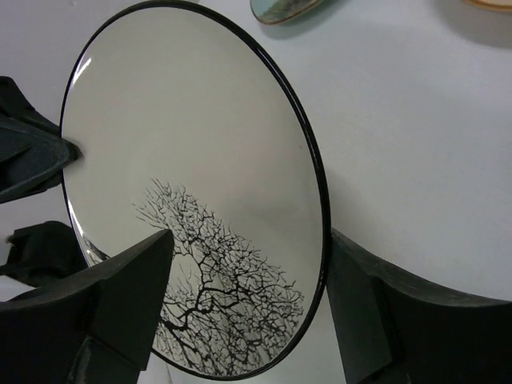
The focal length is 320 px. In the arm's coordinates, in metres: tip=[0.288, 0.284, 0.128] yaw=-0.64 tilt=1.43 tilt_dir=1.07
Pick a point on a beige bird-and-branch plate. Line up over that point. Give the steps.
Beige bird-and-branch plate: pixel (189, 127)
Going straight down, the gripper lands at: (252, 237)
Gap right in the picture: about -0.008 m
Gap up in the picture: about 0.053 m
Picture right, in the arm's axes = (cos(yaw), sin(yaw)) = (cos(-0.64), sin(-0.64)) = (0.802, -0.597)
Picture up, in the arm's axes = (-sin(yaw), cos(yaw)) = (0.597, 0.802)
Move = gap right * picture right + gap up * picture up = -0.008 * (0.802, -0.597) + 0.053 * (0.597, 0.802) = (0.025, 0.047) m
Goal = tip + move = (0.288, 0.284) + (0.025, 0.047) = (0.313, 0.331) m
Distance to move = sqrt(0.025^2 + 0.047^2) = 0.053 m
Lined up before the move (within 0.02 m)? 0.053 >= 0.02, so no
